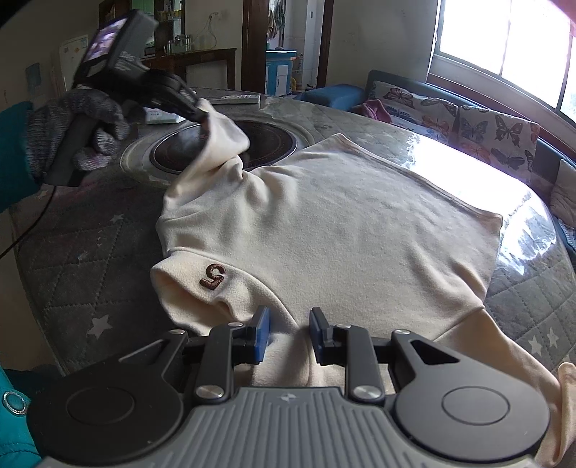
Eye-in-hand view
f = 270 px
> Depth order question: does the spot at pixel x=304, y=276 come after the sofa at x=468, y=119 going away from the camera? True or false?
false
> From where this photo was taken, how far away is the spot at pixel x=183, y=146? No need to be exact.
39 centimeters
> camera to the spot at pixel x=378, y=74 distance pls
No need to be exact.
155 centimeters
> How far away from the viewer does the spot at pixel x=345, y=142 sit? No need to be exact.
39 centimeters
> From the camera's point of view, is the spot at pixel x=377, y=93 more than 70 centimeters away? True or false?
true
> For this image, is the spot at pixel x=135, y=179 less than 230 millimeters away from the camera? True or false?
false
